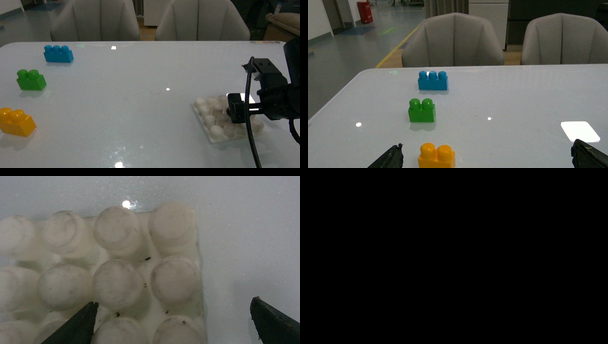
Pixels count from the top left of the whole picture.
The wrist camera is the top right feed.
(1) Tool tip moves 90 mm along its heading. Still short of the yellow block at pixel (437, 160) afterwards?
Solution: yes
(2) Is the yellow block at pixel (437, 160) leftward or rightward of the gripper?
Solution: left
